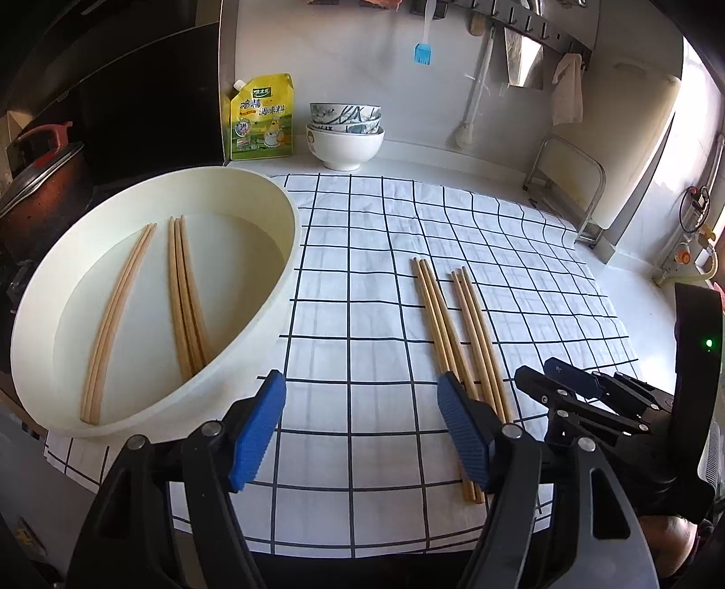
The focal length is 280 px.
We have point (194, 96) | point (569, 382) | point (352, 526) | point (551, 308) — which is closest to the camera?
point (352, 526)

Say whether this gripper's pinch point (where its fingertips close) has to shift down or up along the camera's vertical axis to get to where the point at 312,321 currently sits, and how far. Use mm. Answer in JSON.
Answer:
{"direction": "up", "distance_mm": 21}

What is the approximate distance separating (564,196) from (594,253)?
0.16 metres

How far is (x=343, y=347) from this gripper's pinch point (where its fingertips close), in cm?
8.9

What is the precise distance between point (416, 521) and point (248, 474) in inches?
5.03

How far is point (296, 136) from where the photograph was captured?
1.532 feet

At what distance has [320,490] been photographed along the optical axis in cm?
14.3

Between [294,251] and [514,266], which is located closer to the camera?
[294,251]

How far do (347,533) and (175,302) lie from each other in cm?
21.0

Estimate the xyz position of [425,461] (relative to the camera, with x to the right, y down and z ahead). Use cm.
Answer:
(4.3, 10.6, 16.4)

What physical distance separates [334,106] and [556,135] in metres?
0.47

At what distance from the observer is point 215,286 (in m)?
0.21

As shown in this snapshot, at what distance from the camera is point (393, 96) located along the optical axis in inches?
16.80

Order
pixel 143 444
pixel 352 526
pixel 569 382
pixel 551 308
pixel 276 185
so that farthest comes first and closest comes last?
1. pixel 551 308
2. pixel 276 185
3. pixel 569 382
4. pixel 352 526
5. pixel 143 444

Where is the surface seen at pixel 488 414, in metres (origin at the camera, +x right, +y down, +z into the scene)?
(0.044, 0.038, 0.084)

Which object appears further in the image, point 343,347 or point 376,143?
point 376,143

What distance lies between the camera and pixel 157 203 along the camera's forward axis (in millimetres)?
248

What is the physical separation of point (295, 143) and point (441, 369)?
496mm

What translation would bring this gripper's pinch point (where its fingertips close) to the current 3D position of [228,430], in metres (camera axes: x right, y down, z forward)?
(-0.043, 0.005, -0.056)

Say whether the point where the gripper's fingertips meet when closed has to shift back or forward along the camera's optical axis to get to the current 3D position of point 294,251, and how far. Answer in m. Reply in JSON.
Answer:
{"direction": "forward", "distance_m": 0.033}

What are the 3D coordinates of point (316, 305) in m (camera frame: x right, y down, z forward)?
(-0.040, 0.001, 0.242)

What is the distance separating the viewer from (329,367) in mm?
205

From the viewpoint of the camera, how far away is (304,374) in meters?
0.20

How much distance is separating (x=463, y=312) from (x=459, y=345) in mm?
44

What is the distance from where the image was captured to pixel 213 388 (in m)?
0.12

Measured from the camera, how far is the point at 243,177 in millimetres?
242

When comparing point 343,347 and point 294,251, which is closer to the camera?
point 294,251
